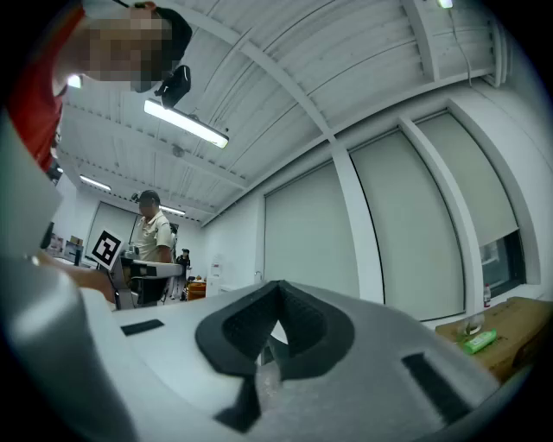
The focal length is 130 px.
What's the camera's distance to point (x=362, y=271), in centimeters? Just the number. 102.5
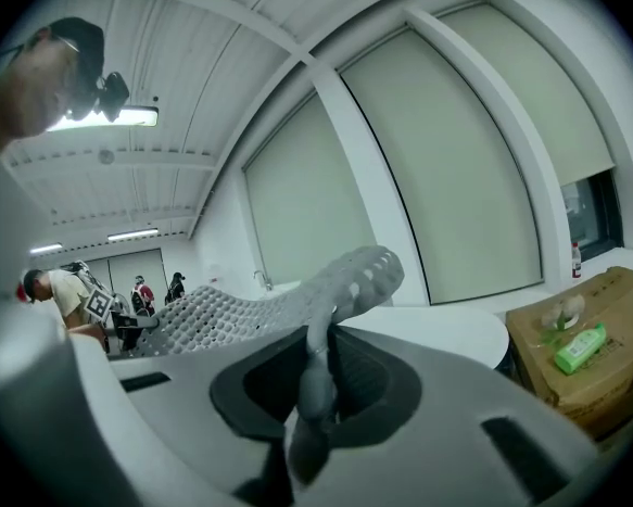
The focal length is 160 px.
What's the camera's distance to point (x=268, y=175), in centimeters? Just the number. 173.2
